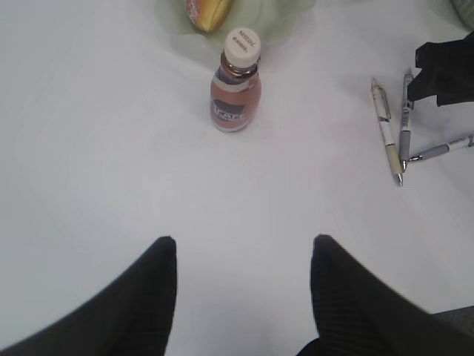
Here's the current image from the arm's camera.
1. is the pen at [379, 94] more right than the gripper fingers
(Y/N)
Y
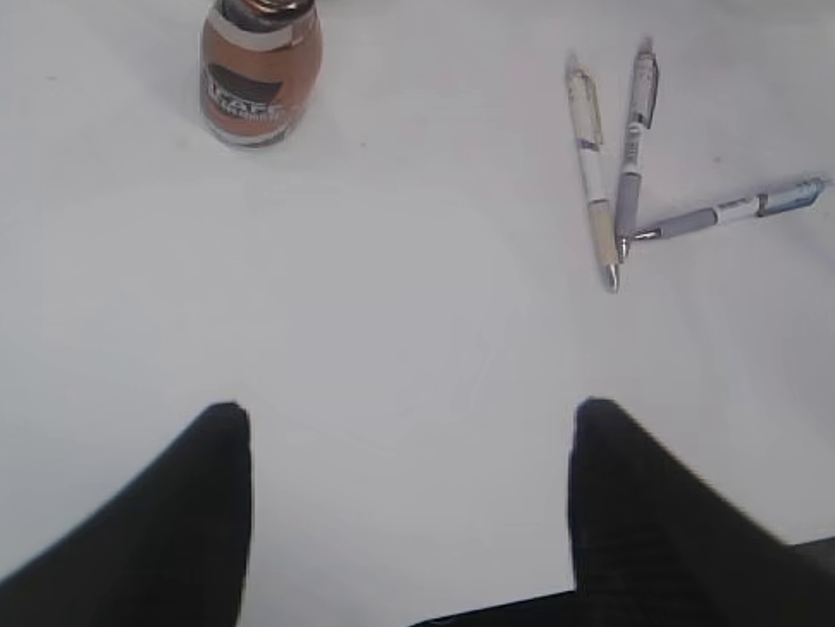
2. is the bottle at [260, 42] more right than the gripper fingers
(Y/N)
N
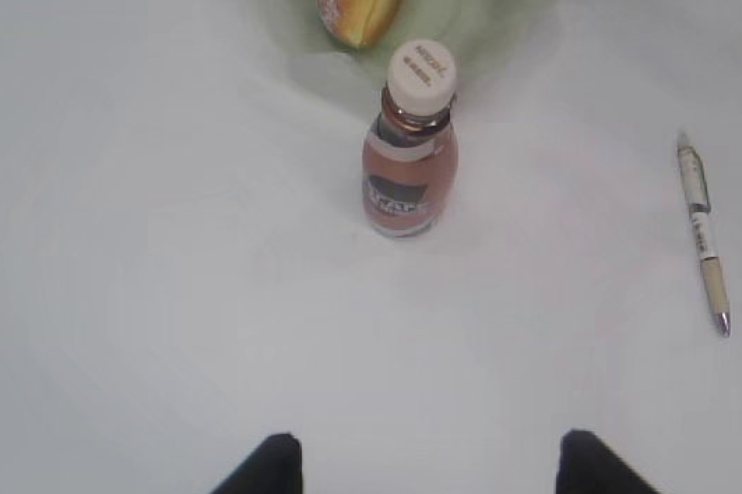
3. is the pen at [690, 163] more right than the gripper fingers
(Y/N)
Y
